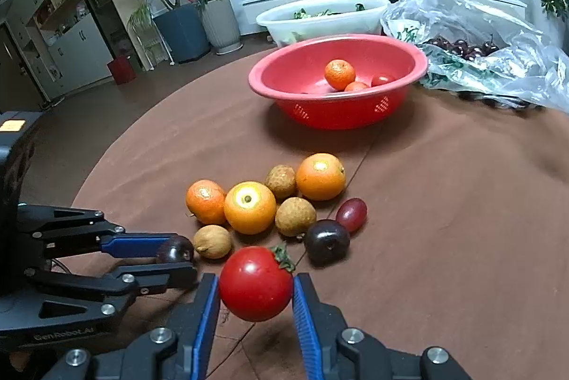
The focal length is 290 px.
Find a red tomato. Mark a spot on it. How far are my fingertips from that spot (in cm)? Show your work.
Where the fingertips would meet: at (257, 288), depth ≈ 12.9 cm
Red tomato: at (256, 290), depth ≈ 10.5 cm
Ahead = object depth − fingertip depth = 10.5 − 12.9 = -2.4 cm
Right of the fingertips ≈ -0.1 cm
Down from the fingertips ≈ -0.6 cm
Straight-line distance = √(ahead² + right² + down²) = √((-2.4)² + (-0.1)² + (-0.6)²) = 2.5 cm
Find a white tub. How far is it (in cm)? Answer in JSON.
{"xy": [319, 18], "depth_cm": 32.1}
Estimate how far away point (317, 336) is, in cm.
7.7
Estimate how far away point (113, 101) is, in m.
2.392
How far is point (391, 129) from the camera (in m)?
0.254
